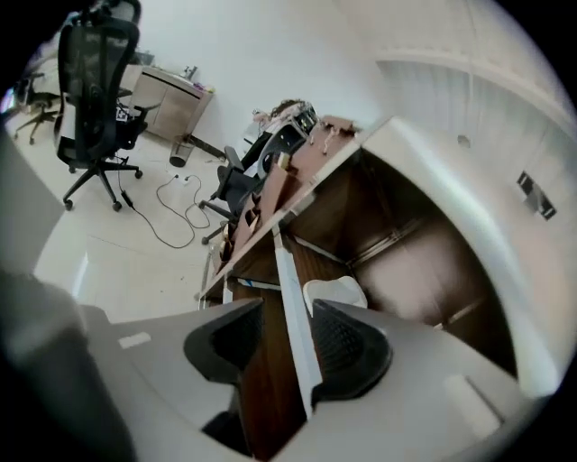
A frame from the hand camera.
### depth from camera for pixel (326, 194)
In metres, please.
0.262 metres

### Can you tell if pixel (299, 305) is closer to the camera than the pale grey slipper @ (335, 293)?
Yes

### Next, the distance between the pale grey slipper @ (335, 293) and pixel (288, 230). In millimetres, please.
177 millimetres

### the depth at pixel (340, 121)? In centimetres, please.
25.6 centimetres

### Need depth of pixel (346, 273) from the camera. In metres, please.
0.482 metres

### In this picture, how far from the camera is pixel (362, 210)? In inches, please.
12.8 inches

